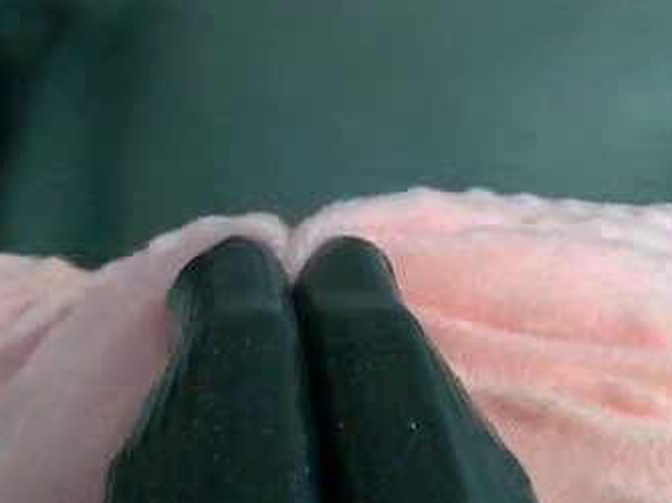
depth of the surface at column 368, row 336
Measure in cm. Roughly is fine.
7 cm
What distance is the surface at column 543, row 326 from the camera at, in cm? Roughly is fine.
12 cm
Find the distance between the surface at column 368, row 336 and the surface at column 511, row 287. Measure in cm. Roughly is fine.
6 cm
